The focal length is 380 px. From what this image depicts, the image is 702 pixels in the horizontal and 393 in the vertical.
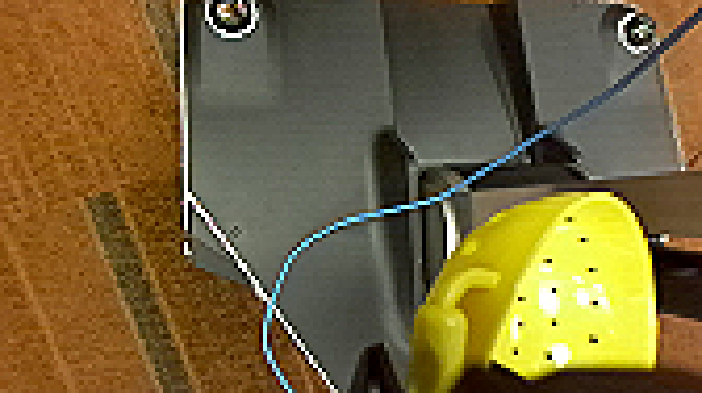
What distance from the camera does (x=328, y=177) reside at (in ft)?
1.351

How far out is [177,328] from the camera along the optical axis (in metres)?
0.652

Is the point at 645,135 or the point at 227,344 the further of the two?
the point at 227,344

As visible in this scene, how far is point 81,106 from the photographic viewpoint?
2.051 ft

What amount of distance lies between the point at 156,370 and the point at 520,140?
0.680 meters

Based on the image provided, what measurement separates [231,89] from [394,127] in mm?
185

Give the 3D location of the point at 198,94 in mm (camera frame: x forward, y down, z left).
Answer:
(403, -109, 162)

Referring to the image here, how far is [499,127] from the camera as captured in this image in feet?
1.596

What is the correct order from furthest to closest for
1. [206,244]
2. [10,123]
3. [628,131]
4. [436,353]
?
[10,123] > [628,131] > [206,244] > [436,353]

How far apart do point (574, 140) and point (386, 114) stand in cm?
26.0

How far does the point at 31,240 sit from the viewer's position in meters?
0.606

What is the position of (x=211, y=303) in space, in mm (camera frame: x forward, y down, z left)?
(662, 186, 244)

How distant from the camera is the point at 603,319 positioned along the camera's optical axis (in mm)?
160

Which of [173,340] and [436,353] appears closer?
[436,353]

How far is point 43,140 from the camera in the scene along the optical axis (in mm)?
612

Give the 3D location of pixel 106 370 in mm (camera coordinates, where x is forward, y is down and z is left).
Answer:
(629, 288, 406)

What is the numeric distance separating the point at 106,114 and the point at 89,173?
101 mm

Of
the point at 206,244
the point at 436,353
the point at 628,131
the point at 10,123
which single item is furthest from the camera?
the point at 10,123

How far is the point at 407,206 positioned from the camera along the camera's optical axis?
397mm

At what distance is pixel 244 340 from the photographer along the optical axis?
26.54 inches

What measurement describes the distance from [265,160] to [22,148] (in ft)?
1.567

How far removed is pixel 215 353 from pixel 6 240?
37.5 cm
